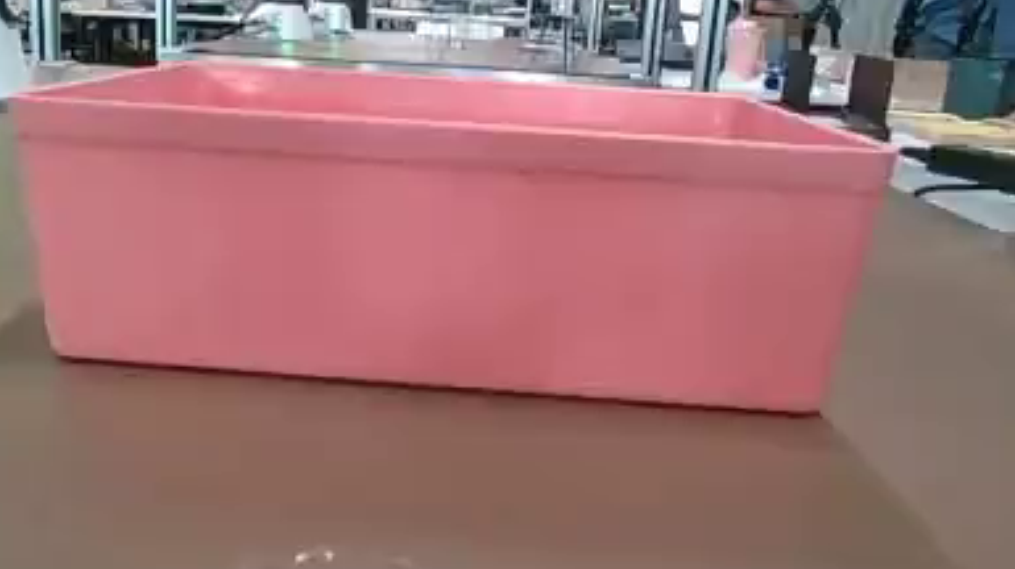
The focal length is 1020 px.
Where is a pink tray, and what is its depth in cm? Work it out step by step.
Location: (475, 233)
Edge pixels: (28, 199), (861, 261)
Size in pixels = √((861 − 28)² + (261 − 199)²) = 835 px
Actual size ≈ 30.1 cm
Depth = focal length × actual size / size in pixels = 1020 × 30.1 / 835 = 36.8 cm
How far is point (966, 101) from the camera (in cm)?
159.8
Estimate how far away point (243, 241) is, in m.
0.37
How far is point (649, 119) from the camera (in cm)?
57.5
